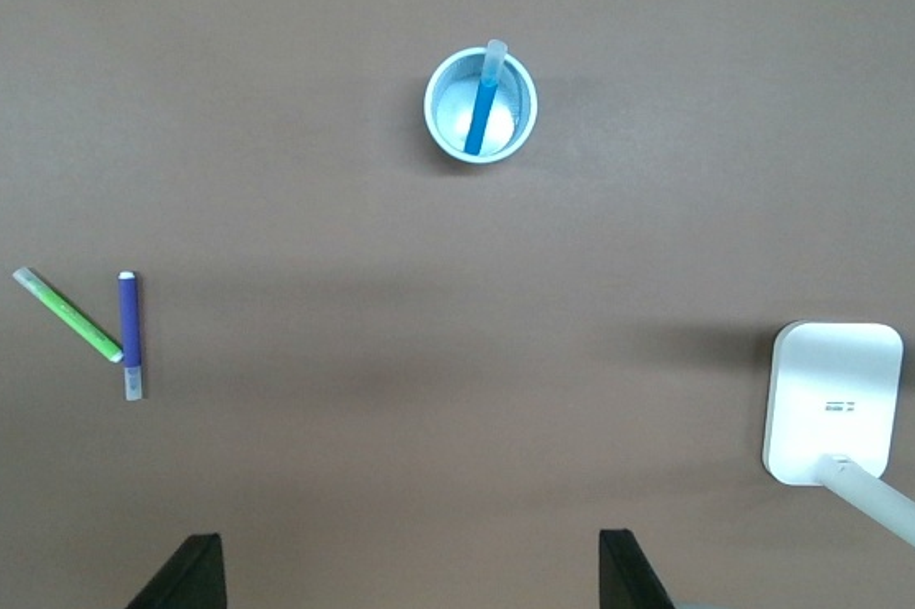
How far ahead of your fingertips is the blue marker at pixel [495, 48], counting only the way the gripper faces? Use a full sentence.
For the fingertips to be even with the blue marker at pixel [495, 48], the arm must advance 0.36 metres.

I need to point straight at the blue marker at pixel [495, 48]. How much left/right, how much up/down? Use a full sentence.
To center the blue marker at pixel [495, 48] on the tool axis, the gripper moves 0.05 metres to the right and 0.22 metres up.

